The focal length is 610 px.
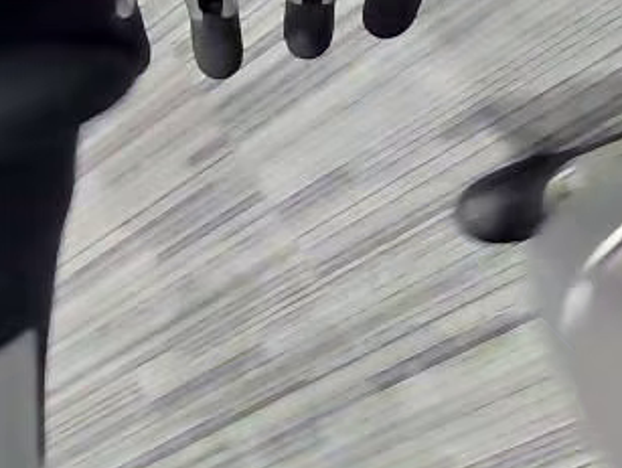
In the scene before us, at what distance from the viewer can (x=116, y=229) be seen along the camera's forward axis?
25.49 inches

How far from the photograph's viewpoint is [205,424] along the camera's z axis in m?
0.658

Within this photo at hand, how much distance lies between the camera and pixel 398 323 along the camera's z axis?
0.584 metres

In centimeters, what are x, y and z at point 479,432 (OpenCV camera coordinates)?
(14.6, 17.4, 58.5)

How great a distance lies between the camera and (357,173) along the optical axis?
0.568m

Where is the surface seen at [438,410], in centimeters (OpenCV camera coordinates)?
(11.2, 15.8, 59.1)

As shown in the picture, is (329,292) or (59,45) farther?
(329,292)

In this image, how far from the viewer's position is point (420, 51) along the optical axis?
53.7 centimetres

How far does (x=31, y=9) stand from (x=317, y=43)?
5.67 inches

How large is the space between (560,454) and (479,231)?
0.202m

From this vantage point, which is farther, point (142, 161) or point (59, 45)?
point (142, 161)

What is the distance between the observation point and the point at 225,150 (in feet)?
1.957

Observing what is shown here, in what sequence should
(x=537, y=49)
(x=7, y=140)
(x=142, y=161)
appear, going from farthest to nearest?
(x=142, y=161)
(x=537, y=49)
(x=7, y=140)

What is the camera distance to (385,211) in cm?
56.8

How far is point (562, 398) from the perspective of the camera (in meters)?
0.563

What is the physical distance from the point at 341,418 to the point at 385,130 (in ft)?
0.911

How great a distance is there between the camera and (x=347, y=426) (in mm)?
616

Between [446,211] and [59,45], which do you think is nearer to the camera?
[59,45]

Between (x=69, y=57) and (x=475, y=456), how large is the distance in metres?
0.603

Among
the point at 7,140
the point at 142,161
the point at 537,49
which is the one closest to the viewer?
the point at 7,140

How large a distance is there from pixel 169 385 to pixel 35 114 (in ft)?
2.125

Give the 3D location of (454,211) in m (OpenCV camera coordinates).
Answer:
(0.123, -0.021, 0.554)

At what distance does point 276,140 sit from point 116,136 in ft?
0.591
